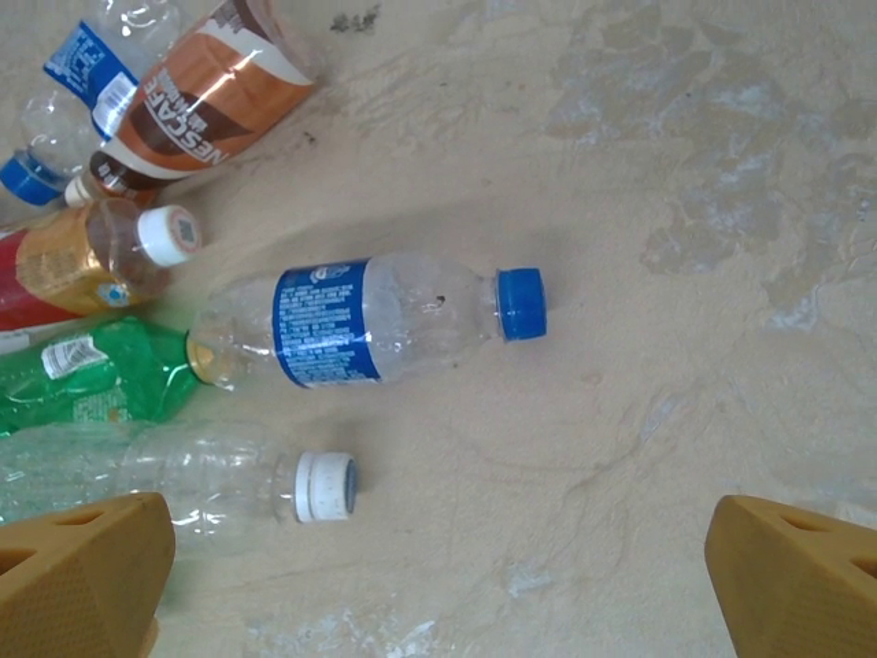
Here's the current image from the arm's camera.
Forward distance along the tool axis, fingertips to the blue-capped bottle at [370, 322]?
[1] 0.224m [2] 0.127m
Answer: 2
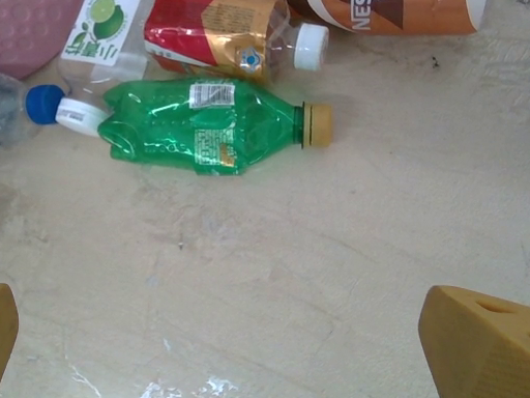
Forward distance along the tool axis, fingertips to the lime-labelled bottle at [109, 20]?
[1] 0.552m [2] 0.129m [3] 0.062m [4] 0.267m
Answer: 4
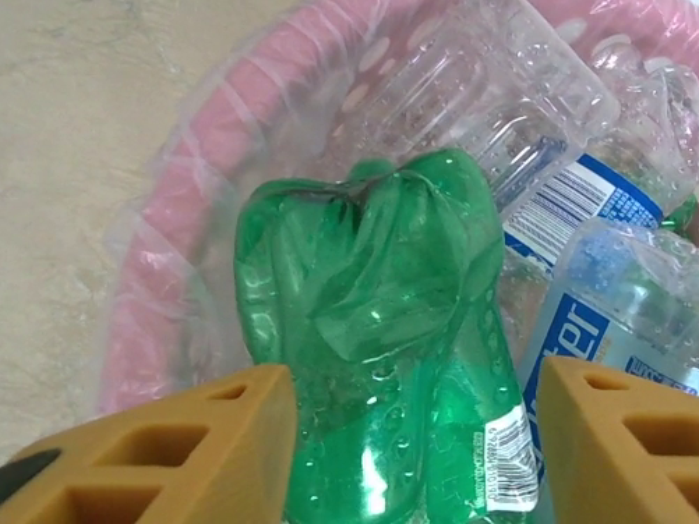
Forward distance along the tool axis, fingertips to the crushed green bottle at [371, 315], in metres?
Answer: 0.015m
